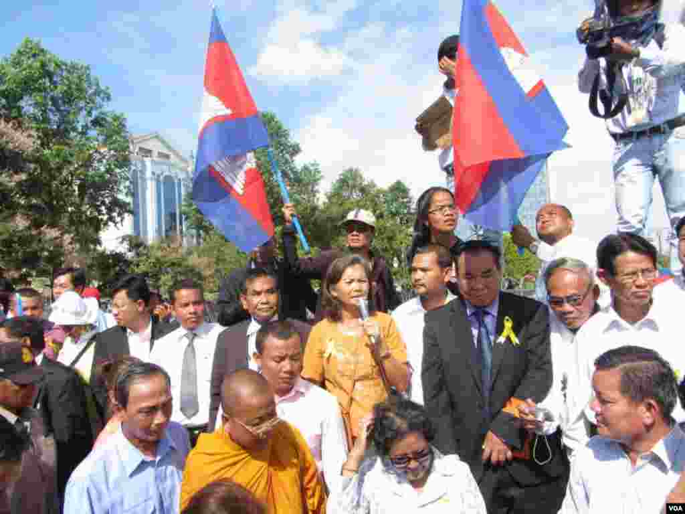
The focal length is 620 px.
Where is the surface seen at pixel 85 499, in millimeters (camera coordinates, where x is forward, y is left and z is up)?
(2607, 1075, -1014)

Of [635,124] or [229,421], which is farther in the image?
[635,124]

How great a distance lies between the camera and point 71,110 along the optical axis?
31828 millimetres

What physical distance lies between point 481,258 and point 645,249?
31.8 inches

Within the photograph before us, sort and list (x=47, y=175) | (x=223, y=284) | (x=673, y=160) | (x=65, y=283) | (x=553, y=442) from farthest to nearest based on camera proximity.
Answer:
(x=47, y=175), (x=65, y=283), (x=223, y=284), (x=673, y=160), (x=553, y=442)

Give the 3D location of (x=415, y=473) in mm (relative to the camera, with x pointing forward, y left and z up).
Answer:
(2750, -323, -954)

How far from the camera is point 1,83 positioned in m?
29.7

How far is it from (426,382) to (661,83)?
2567 millimetres

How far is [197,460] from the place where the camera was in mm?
2654

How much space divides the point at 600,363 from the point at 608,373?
9cm

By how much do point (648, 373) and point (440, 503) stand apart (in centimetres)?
103

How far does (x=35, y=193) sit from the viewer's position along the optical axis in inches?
1041

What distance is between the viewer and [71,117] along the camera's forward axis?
104 feet

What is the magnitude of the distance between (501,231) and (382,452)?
1884 millimetres

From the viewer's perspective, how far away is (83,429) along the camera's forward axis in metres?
3.90

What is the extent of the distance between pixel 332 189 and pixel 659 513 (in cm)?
4195

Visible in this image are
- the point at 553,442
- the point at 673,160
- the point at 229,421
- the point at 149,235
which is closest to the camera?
the point at 229,421

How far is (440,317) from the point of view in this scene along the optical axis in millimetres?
3365

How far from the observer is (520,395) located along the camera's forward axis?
10.3ft

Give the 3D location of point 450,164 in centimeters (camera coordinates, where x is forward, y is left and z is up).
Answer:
(529, -92, 78)

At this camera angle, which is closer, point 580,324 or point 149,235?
point 580,324

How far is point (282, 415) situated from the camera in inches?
124

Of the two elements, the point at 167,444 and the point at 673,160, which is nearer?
the point at 167,444
